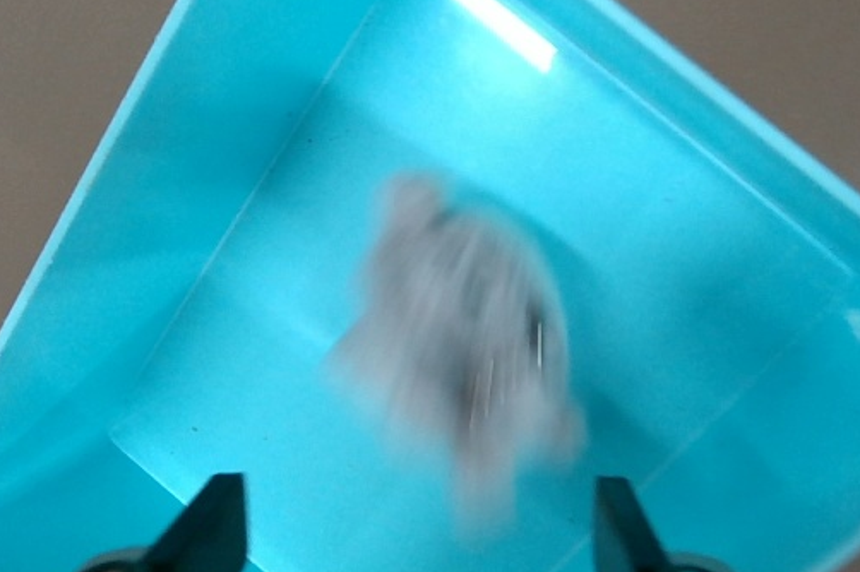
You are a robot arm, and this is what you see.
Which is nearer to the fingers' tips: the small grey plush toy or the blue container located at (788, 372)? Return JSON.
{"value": "small grey plush toy"}
